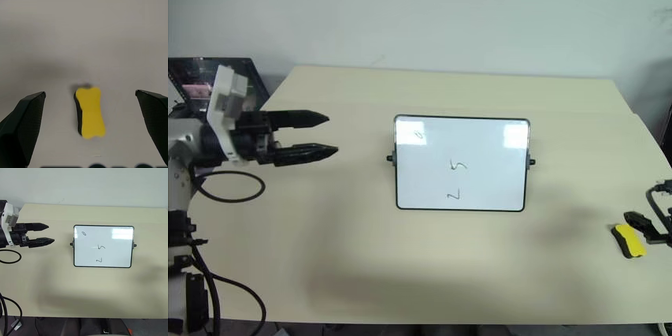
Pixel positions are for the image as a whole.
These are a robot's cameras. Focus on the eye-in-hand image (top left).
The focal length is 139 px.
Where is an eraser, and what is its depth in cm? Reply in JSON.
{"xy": [90, 112], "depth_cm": 18.8}
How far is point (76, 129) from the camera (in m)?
0.189
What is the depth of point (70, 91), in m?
0.202
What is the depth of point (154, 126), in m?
0.079
